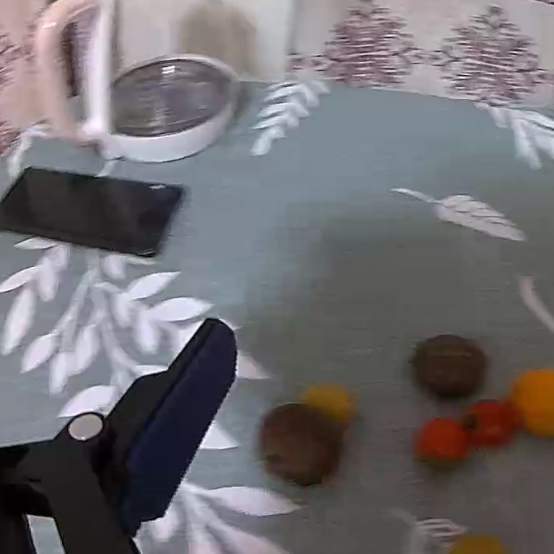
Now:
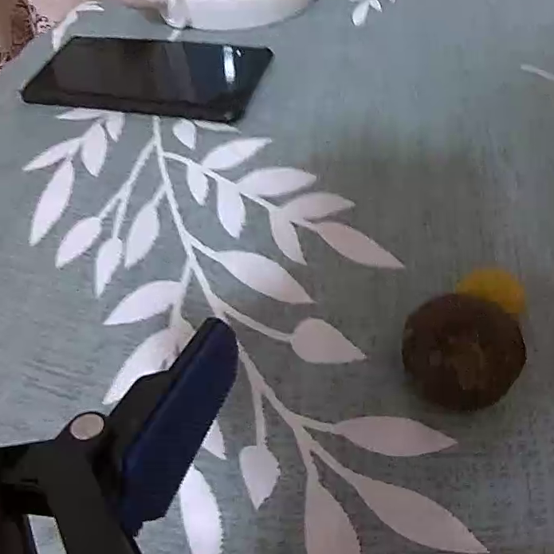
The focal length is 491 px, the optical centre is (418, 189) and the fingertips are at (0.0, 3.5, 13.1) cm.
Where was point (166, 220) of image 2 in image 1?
[102, 339]
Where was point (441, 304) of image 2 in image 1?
[284, 411]
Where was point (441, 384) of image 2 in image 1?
[283, 467]
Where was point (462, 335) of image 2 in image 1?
[298, 434]
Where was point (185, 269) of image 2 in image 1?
[114, 377]
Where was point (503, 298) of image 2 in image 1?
[332, 407]
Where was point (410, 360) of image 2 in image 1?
[265, 449]
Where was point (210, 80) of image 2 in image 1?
[134, 216]
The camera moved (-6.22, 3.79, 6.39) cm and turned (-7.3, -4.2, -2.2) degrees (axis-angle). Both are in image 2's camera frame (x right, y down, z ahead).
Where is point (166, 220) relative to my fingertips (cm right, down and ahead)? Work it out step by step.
Same point in image 1: (102, 339)
Lens distortion: too large to triangulate
Depth ≈ 20.6 cm
Right of the camera ≈ -11.6 cm
Down from the camera ≈ 1.4 cm
From the fingertips = (right, down, depth) - fingertips = (-11.6, 1.4, 20.6) - (0.0, 3.5, 13.1) = (-11.6, -2.1, 7.5) cm
If I closed now, would that point be between the fingertips? no
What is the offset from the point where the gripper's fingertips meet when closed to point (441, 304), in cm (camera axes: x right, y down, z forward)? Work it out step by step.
Same point in image 1: (284, 411)
Lens distortion: too large to triangulate
Depth ≈ 17.0 cm
Right of the camera = (x - centre x) × depth / focal length = (441 - 418) × 17.0 / 491 = 0.8 cm
Down from the camera = (y - centre y) × depth / focal length = (304 - 189) × 17.0 / 491 = 4.0 cm
From the fingertips = (right, down, depth) - fingertips = (0.8, 4.0, 17.0) - (0.0, 3.5, 13.1) = (0.8, 0.5, 3.9) cm
If I closed now, would that point be between the fingertips? no
